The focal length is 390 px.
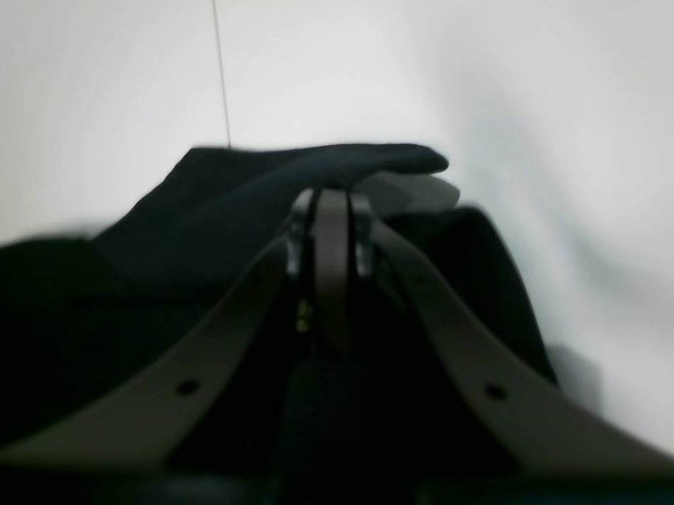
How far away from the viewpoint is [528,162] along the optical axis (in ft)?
0.621

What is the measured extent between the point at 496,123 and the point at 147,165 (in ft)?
0.725

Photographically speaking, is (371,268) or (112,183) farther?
(112,183)

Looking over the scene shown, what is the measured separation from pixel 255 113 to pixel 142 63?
103 mm

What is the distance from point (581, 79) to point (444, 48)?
7.0 centimetres

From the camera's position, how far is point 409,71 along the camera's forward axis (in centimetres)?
21.1

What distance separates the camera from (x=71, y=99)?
11.36 inches

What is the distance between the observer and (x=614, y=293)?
17.5cm

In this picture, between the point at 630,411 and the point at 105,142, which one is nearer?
the point at 630,411

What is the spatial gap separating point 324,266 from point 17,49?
1.238 ft

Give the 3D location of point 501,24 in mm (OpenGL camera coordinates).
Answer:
(85, 119, -198)

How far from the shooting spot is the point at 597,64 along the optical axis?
0.182 metres

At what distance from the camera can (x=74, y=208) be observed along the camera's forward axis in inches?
11.06

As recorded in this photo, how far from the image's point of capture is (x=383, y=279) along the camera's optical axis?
0.298ft

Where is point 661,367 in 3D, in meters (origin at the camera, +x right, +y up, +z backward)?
(0.144, -0.051, -0.169)

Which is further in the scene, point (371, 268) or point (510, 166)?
point (510, 166)

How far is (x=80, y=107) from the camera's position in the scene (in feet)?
0.935

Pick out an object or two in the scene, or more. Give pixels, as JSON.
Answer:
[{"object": "cloth", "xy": [255, 184]}]
